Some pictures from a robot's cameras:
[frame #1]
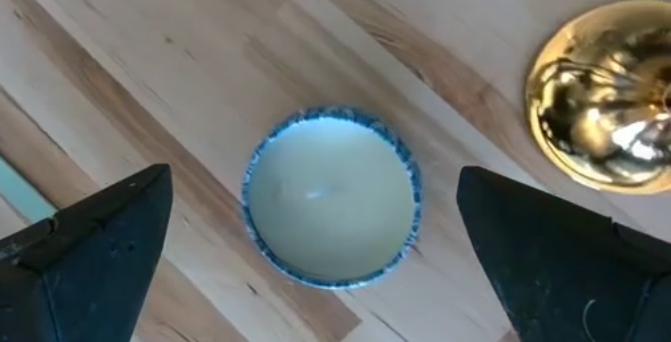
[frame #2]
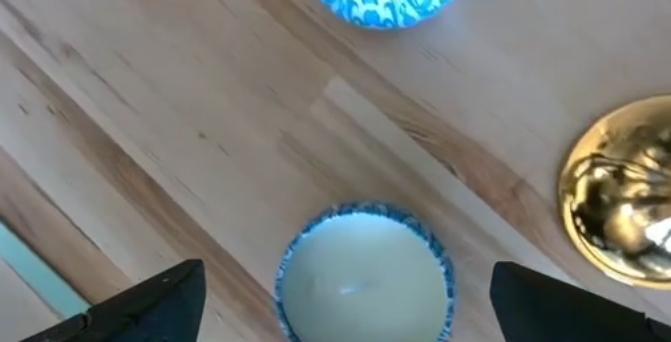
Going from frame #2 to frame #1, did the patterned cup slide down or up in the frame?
Up.
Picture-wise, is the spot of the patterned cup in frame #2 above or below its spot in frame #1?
Below.
